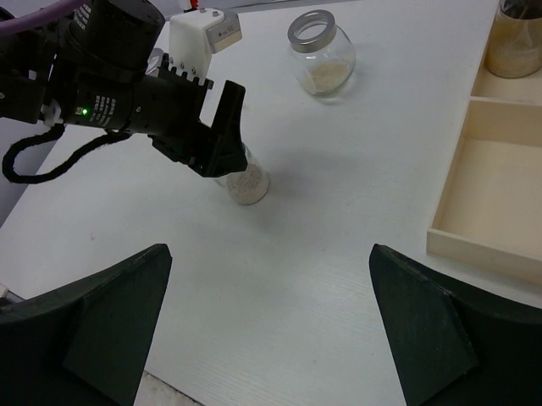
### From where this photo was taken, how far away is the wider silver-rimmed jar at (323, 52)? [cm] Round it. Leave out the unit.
47

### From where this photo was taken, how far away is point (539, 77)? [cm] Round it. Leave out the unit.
41

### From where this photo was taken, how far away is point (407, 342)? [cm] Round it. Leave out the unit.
10

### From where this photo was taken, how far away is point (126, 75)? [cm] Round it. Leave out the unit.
26

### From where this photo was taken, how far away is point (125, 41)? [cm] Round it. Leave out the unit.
24

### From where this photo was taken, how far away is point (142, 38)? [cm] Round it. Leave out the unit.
24

